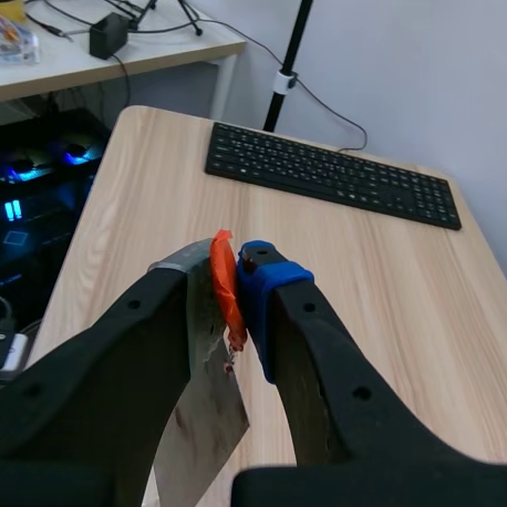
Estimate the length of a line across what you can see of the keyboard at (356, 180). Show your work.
Real span ~ 40.7 cm
Opposite edges: (208, 147), (454, 203)
Span in the image = sqrt((454 - 208)**2 + (203 - 147)**2) = 252 px
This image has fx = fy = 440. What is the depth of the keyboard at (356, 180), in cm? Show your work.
Depth = focal length * real span / span in the image = 440 * 40.7 / 252 = 71.1 cm
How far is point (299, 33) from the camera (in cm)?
68.3
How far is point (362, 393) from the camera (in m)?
0.068
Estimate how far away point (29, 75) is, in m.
0.659
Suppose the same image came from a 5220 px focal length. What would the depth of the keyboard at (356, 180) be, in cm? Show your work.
Depth = focal length * real span / span in the image = 5220 * 40.7 / 252 = 843.1 cm
